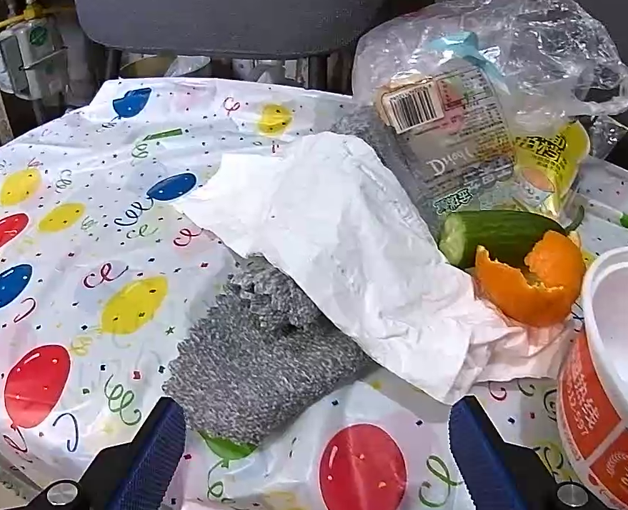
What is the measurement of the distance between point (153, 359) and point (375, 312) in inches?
4.27

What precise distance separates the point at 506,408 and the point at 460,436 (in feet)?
0.379

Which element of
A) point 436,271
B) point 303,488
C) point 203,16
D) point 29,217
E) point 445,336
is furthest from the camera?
point 203,16

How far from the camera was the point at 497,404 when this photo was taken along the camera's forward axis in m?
0.197

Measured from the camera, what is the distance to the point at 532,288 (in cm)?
18.6

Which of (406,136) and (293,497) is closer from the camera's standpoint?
(293,497)

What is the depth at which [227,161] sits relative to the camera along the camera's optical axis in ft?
1.119

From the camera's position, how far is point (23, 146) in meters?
0.406

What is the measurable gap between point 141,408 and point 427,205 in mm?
189

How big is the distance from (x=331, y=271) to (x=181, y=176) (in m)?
0.215

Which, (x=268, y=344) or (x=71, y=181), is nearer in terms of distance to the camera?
(x=268, y=344)

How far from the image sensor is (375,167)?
0.244 meters

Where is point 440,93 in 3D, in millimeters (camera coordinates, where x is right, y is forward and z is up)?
(74, 242, 97)

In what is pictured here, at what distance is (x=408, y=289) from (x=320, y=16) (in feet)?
0.952

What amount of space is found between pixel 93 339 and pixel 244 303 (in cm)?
8.6

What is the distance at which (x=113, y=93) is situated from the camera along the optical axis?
18.87 inches

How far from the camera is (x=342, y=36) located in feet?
1.220

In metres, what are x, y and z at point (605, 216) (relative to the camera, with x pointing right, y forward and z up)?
(0.276, 0.352, 0.042)

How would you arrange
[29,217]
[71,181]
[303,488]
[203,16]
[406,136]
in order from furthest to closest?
[203,16] > [71,181] > [29,217] > [406,136] > [303,488]

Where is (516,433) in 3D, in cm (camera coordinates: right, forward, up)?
(9.8, 18.4, -8.4)

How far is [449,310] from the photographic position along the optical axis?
198mm

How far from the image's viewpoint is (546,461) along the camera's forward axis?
173 millimetres

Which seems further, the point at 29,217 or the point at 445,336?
the point at 29,217
